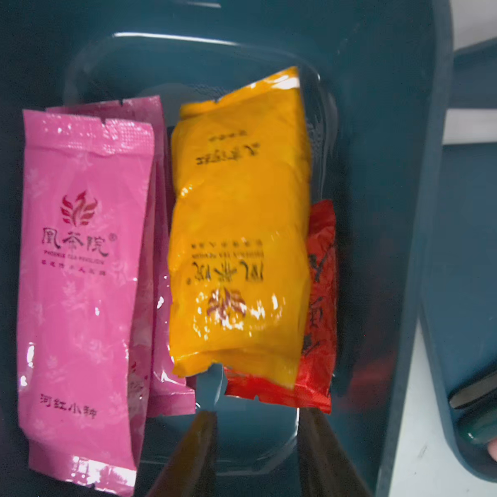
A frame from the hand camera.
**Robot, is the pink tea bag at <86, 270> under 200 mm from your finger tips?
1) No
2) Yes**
2

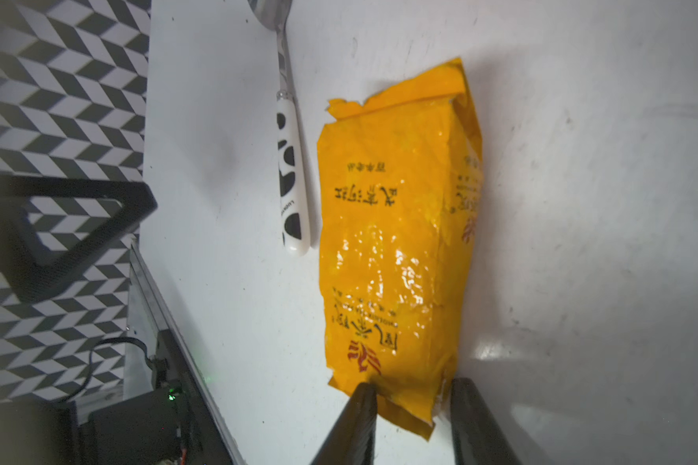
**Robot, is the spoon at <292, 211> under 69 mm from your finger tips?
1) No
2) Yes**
1

